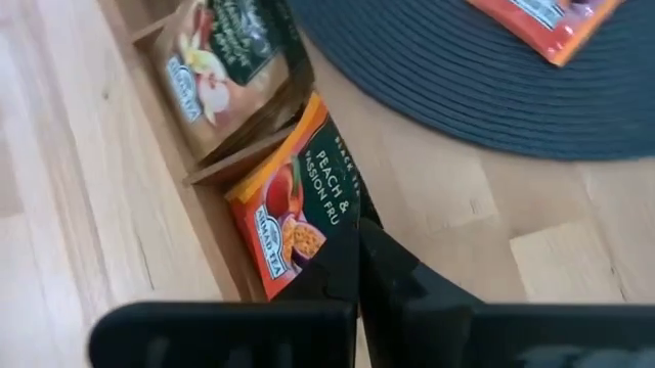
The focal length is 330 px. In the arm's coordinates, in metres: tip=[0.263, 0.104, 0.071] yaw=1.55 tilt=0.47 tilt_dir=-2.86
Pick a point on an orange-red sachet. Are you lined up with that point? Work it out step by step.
Orange-red sachet: pixel (297, 199)
Going straight down, the gripper lands at: (368, 229)
Offset right in the picture ≈ -0.025 m
Offset up in the picture ≈ 0.014 m
Picture right, in the arm's axes = (cos(yaw), sin(yaw)) = (cos(1.55), sin(1.55)) = (0.021, 1.000)
Picture up, in the arm's axes = (-sin(yaw), cos(yaw)) = (-1.000, 0.021)
Move = offset right × picture right + offset up × picture up = -0.025 × (0.021, 1.000) + 0.014 × (-1.000, 0.021) = (-0.015, -0.025) m
Goal = tip + move = (0.263, 0.104) + (-0.015, -0.025) = (0.248, 0.079) m
Distance to move = √((-0.015)² + (-0.025)²) = 0.029 m
Lined up (within 0.02 m)? 0.029 ≥ 0.02, so no
